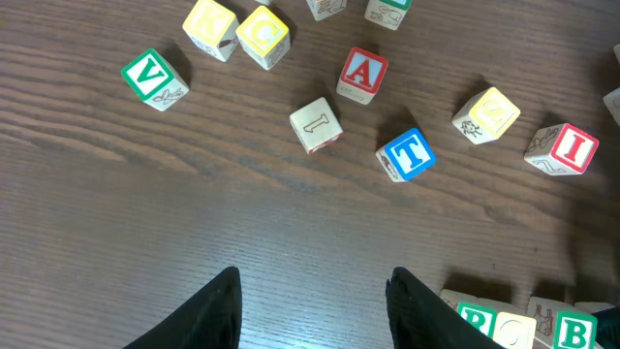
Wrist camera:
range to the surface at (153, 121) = 25.9 cm
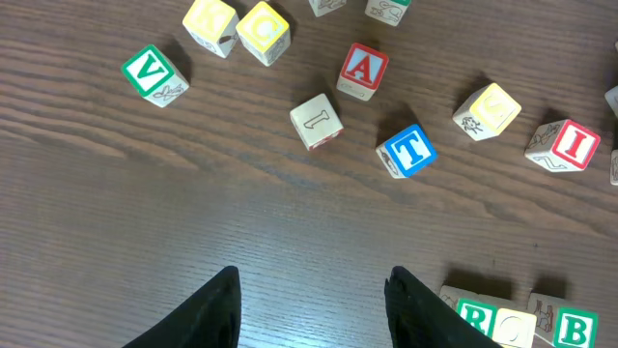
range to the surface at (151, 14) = 26.1 cm
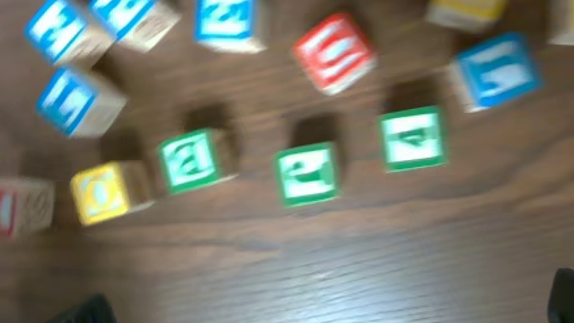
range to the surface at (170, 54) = 27.5 cm
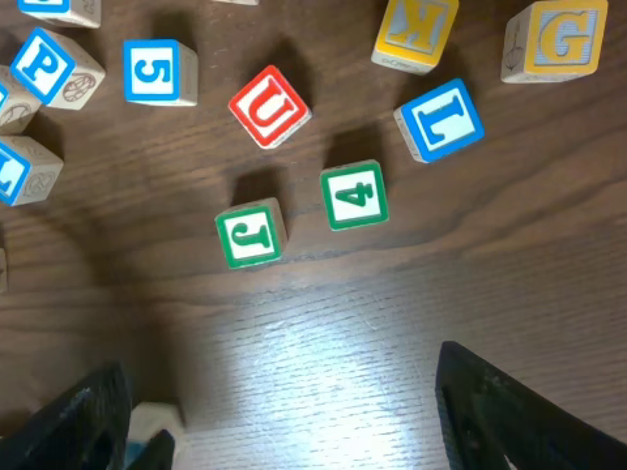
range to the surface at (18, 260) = 26.8 cm
